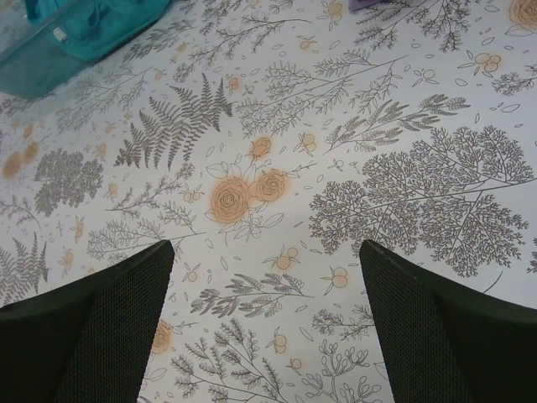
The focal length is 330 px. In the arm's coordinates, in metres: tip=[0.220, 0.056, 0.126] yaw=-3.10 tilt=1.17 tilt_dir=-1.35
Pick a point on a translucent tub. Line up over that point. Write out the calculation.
Translucent tub: at (43, 71)
Going straight down, the gripper lands at: (329, 266)
Offset right in the image ≈ -0.350 m
Offset up in the image ≈ 0.254 m
Image right, in the arm's axes = (cos(yaw), sin(yaw)) = (cos(-3.10), sin(-3.10)) = (-0.999, -0.042)
Image up, in the arm's axes = (-sin(yaw), cos(yaw)) = (0.042, -0.999)
Move = offset right * image right + offset up * image up = -0.350 * (-0.999, -0.042) + 0.254 * (0.042, -0.999) = (0.360, -0.239) m
New position = tip + move = (0.220, 0.056) + (0.360, -0.239) = (0.580, -0.183) m
Length of the move = sqrt(0.360^2 + (-0.239)^2) = 0.432 m
Lined up before moving (within 0.02 m)? 0.432 >= 0.02, so no
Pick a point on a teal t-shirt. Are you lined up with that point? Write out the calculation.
Teal t-shirt: at (109, 21)
Going straight down, the gripper lands at: (329, 266)
Offset right in the image ≈ -0.246 m
Offset up in the image ≈ 0.296 m
Image right, in the arm's axes = (cos(yaw), sin(yaw)) = (cos(-3.10), sin(-3.10)) = (-0.999, -0.042)
Image up, in the arm's axes = (-sin(yaw), cos(yaw)) = (0.042, -0.999)
Move = offset right * image right + offset up * image up = -0.246 * (-0.999, -0.042) + 0.296 * (0.042, -0.999) = (0.258, -0.285) m
New position = tip + move = (0.220, 0.056) + (0.258, -0.285) = (0.478, -0.229) m
Length of the move = sqrt(0.258^2 + (-0.285)^2) = 0.384 m
Lined up (within 0.02 m)? 0.384 >= 0.02, so no
